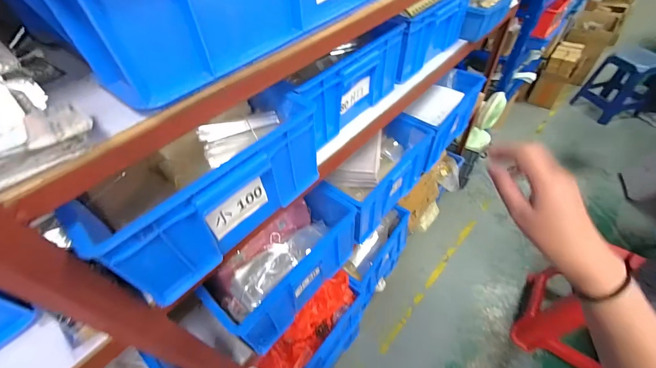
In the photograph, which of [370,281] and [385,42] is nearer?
[385,42]

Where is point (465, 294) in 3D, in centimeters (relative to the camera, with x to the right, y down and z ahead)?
(67.0, 53.7, 141.7)

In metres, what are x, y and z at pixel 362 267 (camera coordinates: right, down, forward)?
(0.139, 0.334, 1.165)

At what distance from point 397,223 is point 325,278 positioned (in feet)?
1.653

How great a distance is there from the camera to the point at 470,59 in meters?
1.692

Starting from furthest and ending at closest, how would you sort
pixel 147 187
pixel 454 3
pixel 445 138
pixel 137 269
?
pixel 445 138, pixel 454 3, pixel 147 187, pixel 137 269

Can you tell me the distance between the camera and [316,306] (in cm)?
91.2

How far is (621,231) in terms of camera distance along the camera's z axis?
5.335ft

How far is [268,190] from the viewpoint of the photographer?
1.547 feet

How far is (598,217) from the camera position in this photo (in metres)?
1.605

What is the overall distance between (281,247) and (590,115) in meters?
2.594

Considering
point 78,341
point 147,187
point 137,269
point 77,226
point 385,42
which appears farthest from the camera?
point 385,42

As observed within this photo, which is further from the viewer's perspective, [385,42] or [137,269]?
[385,42]

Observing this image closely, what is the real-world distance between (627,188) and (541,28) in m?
1.034

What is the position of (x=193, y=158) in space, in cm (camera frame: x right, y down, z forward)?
(-22.6, -4.3, 49.0)

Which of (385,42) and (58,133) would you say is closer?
(58,133)

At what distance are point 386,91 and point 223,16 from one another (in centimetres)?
48.1

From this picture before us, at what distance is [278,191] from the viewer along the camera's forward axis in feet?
1.601

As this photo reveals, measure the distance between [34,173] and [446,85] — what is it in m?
1.214

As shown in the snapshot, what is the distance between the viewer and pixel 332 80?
54.0cm

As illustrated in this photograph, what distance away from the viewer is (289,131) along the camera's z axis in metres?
0.438

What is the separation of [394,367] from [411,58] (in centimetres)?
123.2

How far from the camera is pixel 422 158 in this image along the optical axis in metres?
1.039
